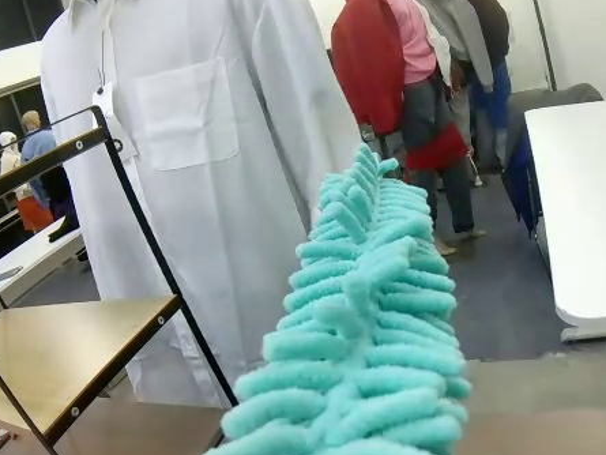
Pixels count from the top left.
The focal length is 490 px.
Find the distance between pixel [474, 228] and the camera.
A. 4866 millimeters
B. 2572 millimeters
B. 2572 millimeters
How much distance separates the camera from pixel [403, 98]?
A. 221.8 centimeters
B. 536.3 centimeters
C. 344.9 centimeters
A. 221.8 centimeters
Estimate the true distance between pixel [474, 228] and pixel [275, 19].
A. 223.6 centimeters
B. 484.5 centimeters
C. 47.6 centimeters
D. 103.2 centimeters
A. 223.6 centimeters
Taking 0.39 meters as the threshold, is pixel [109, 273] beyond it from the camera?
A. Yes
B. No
A. Yes
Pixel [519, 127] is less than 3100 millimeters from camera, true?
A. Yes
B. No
A. Yes
